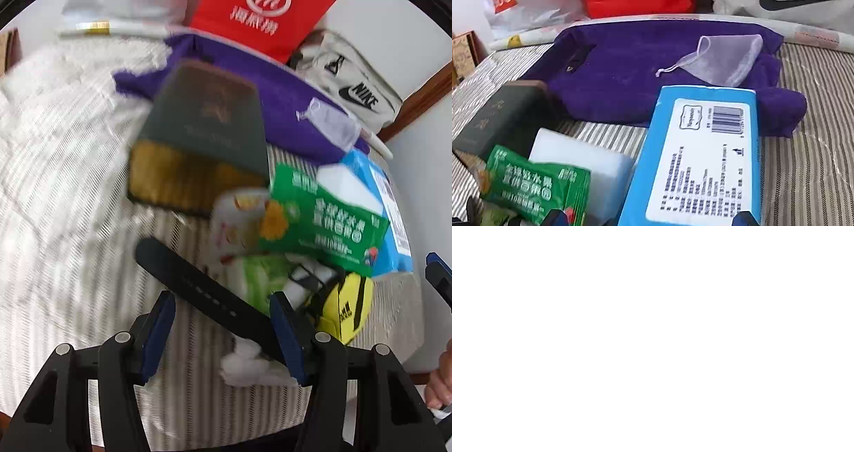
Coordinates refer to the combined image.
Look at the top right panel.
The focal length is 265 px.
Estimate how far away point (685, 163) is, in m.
0.179
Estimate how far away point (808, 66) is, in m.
0.336
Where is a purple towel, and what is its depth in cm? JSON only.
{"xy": [636, 68], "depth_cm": 37.2}
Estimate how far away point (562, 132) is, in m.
0.313
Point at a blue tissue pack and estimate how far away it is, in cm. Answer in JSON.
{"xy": [687, 171], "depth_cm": 17.5}
